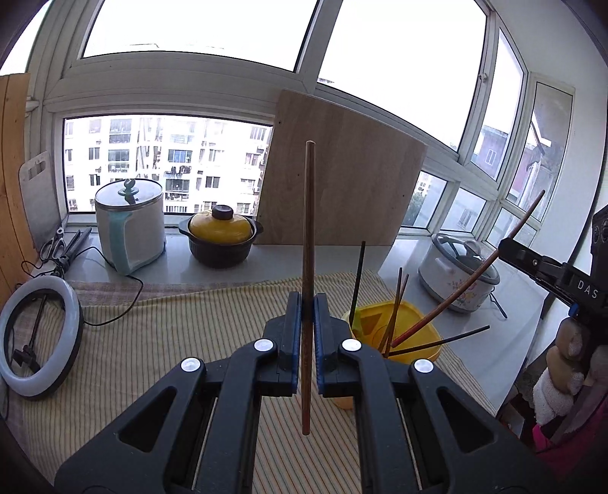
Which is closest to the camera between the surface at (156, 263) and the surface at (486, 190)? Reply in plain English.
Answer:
That's the surface at (156, 263).
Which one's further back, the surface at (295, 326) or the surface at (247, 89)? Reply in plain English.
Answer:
That's the surface at (247, 89).
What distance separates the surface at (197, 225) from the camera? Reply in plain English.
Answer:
The surface at (197, 225) sits about 47.2 cm away.
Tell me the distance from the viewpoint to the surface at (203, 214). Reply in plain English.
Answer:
I'd estimate 49.7 cm.
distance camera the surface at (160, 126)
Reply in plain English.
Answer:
Around 46.4 cm.
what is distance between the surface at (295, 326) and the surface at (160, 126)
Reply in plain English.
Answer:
approx 61.4 cm
